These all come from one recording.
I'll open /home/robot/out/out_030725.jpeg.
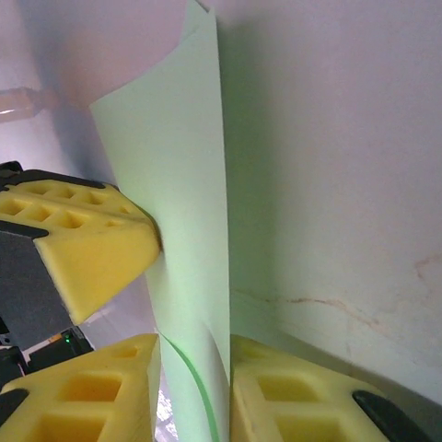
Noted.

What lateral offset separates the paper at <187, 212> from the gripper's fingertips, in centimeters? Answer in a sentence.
Compared with the fingertips, the paper at <187, 212> sits off to the side by 0.1 centimetres to the left.

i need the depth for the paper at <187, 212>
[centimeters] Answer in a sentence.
The z-distance from the camera to the paper at <187, 212> is 10.3 centimetres.

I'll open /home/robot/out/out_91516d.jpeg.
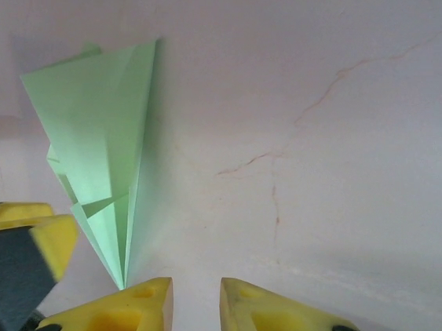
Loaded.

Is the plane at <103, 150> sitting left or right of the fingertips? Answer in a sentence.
Relative to my fingers, the plane at <103, 150> is on my left.

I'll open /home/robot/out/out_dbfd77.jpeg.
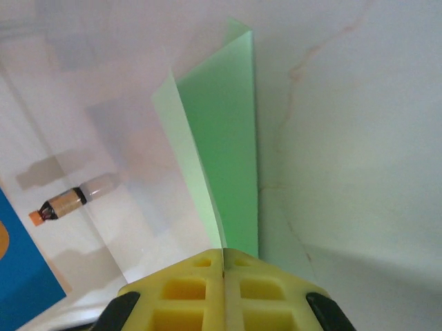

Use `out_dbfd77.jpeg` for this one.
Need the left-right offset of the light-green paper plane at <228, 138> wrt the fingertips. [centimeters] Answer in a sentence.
Seen from the wrist camera, the light-green paper plane at <228, 138> is offset from the fingertips by 0.2 centimetres to the right.

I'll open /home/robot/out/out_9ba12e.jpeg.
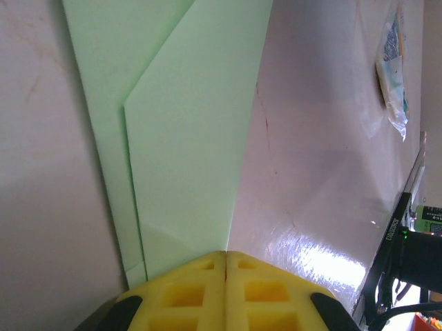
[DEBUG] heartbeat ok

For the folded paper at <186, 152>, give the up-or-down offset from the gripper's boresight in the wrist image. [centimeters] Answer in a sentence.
The gripper's vertical error to the folded paper at <186, 152>, expressed in its own frame, is 3.9 centimetres up.

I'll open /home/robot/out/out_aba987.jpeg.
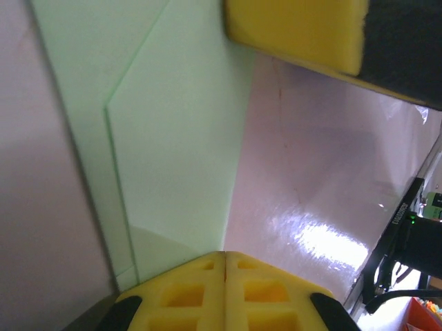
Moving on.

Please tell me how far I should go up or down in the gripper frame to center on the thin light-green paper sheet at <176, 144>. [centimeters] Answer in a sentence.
The vertical component of the thin light-green paper sheet at <176, 144>'s offset from the gripper axis, in the wrist image, is 4.4 centimetres up.

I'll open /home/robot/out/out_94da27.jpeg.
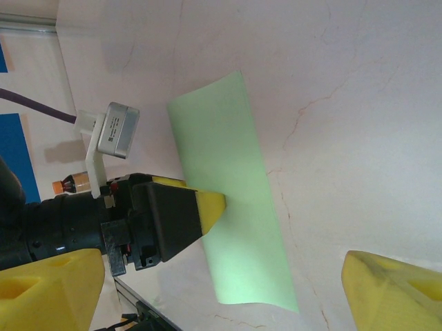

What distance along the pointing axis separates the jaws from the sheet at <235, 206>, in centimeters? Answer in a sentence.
To be level with the sheet at <235, 206>, the gripper must still advance 13.7 centimetres.

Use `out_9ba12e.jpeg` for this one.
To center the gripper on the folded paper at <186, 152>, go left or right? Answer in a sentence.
For alignment with the folded paper at <186, 152>, the direction of travel is left.

